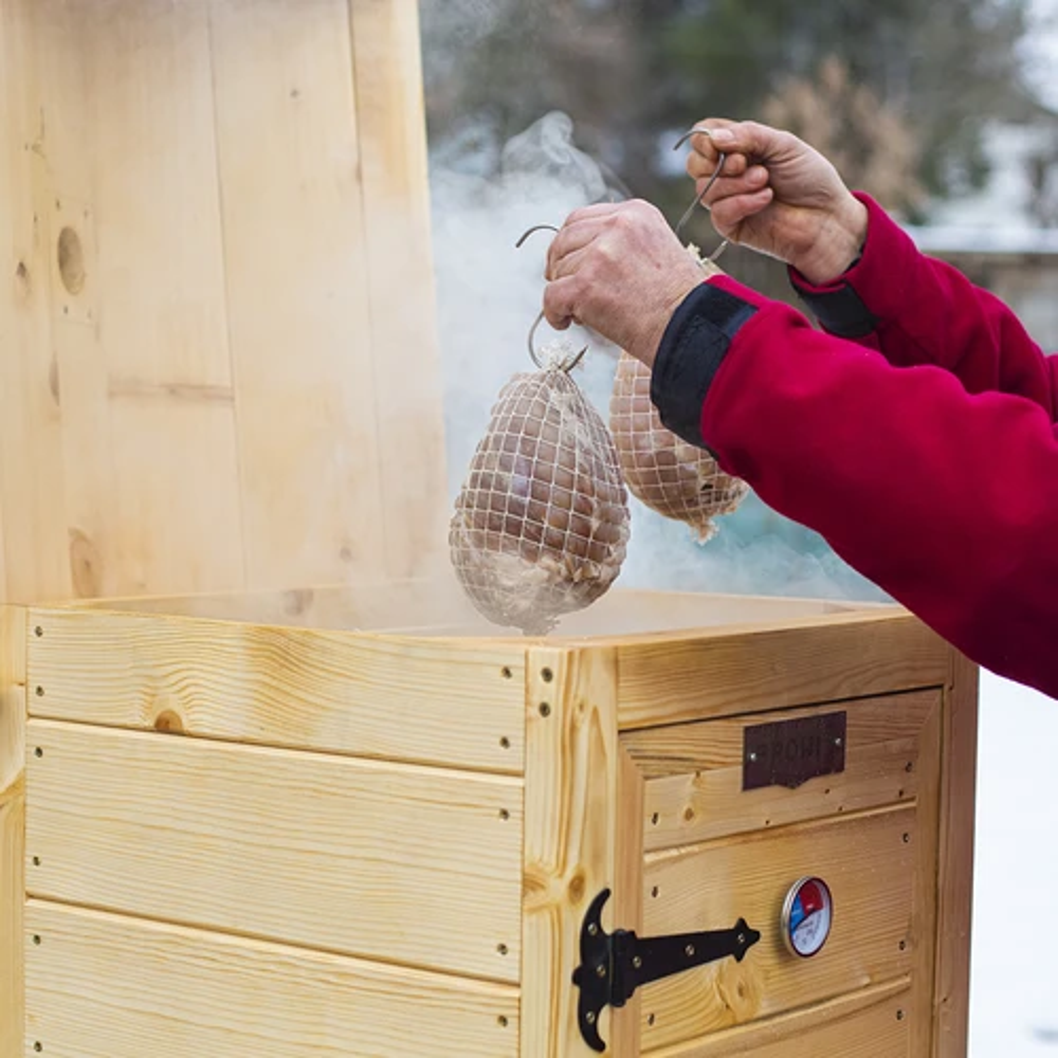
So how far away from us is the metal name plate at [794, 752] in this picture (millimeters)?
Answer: 1787
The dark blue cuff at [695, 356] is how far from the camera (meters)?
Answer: 1.624
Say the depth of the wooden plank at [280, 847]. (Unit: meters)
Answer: 1.735
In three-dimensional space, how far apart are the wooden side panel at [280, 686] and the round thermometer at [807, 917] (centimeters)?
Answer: 42.5
